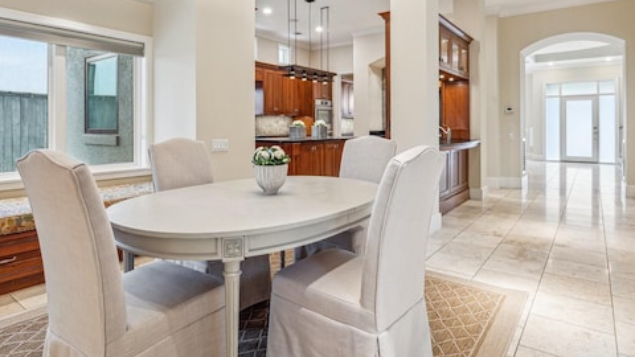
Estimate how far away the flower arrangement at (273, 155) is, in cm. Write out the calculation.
Endpoints: (252, 158), (289, 157)
Real size ≈ 20.7 cm
Apparent size = sqrt((289 - 252)^2 + (158 - 157)^2) = 37 px
Focal length ≈ 390 px
Depth = focal length * real size / apparent size = 390 * 20.7 / 37 = 218.2 cm
